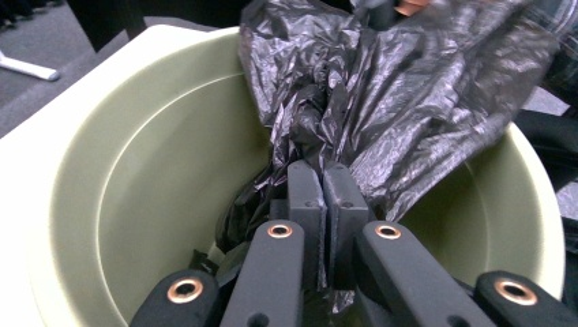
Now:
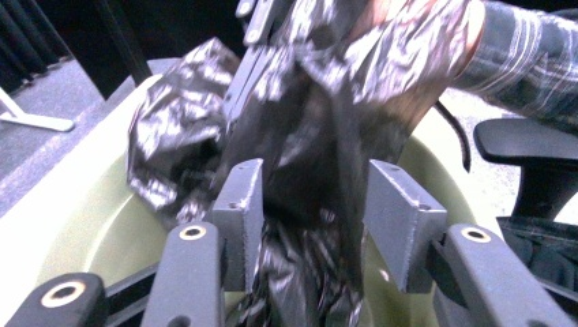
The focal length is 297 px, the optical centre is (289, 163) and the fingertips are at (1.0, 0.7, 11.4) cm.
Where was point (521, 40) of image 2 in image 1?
[566, 10]
